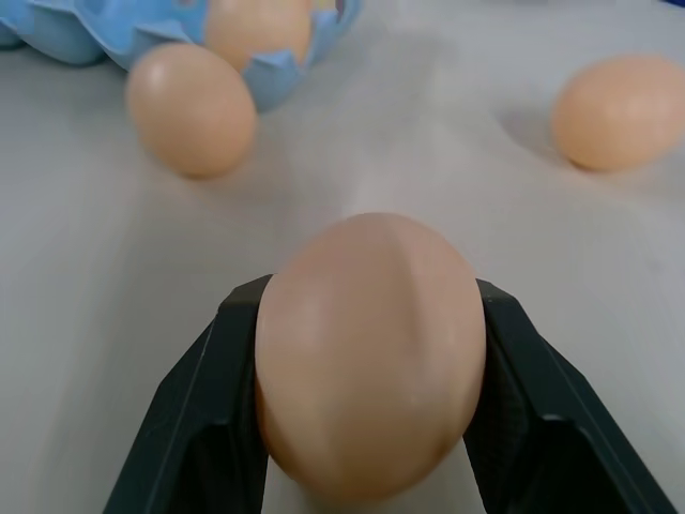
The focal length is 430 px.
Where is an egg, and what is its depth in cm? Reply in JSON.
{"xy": [369, 336], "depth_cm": 6.2}
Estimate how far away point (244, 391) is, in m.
0.060
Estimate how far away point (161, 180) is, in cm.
16.2
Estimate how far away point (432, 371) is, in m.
0.061
